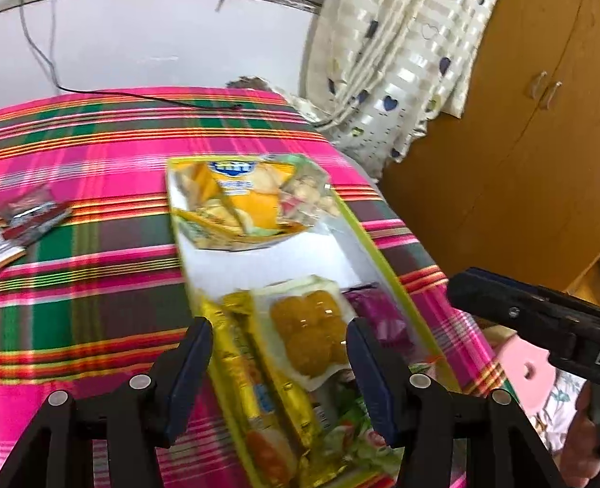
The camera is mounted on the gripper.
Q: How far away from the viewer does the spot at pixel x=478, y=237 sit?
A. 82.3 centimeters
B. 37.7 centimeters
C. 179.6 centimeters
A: A. 82.3 centimeters
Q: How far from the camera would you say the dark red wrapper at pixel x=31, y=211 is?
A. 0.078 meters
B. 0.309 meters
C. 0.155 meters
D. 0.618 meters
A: C. 0.155 meters
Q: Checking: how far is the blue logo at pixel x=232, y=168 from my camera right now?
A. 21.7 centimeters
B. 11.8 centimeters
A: A. 21.7 centimeters
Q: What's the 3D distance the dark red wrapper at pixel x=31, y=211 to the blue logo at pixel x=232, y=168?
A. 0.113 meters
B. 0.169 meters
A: B. 0.169 meters
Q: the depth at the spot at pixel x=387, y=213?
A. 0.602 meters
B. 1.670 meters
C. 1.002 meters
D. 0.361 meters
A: D. 0.361 meters
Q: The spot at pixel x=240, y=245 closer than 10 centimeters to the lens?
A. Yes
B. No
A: B. No
